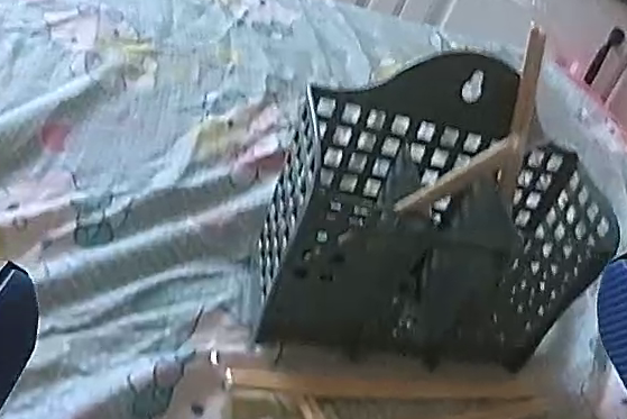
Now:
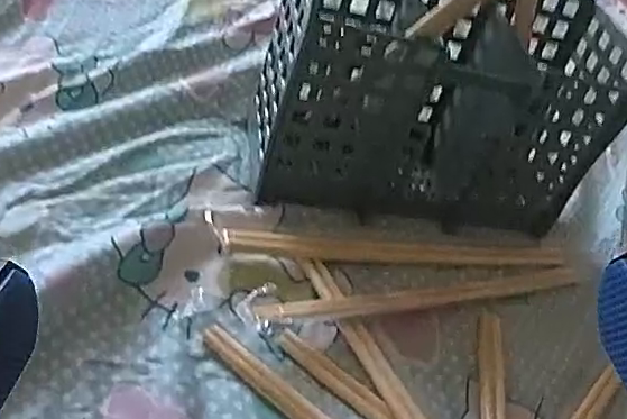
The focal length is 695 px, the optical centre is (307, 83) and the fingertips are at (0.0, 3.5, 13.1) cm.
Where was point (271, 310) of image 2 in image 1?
out of view
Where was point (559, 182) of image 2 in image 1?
[534, 324]
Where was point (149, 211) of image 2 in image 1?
[160, 350]
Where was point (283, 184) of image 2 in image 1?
[281, 325]
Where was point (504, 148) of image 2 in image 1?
[484, 297]
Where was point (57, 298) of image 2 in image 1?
out of view
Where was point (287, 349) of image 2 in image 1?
out of view
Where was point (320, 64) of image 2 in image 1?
[320, 230]
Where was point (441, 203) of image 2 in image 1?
[425, 342]
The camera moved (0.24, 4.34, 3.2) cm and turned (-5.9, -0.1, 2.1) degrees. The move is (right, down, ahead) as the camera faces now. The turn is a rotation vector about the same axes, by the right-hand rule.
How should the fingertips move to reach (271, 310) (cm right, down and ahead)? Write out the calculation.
In image 1: out of view, so can't triangulate
Estimated depth: about 28.4 cm
Right of the camera: about -1.5 cm
Down from the camera: about 9.7 cm
From the fingertips = (right, down, depth) - fingertips = (-1.5, 9.7, 28.4) - (0.0, 3.5, 13.1) = (-1.5, 6.2, 15.3) cm
Between the fingers? no
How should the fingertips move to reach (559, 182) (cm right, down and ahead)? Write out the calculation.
In image 1: (534, 324)
Lens distortion: too large to triangulate
Estimated depth: about 35.5 cm
Right of the camera: about 13.6 cm
Down from the camera: about 5.4 cm
From the fingertips = (right, down, depth) - fingertips = (13.6, 5.4, 35.5) - (0.0, 3.5, 13.1) = (13.6, 1.9, 22.4) cm
Between the fingers? no
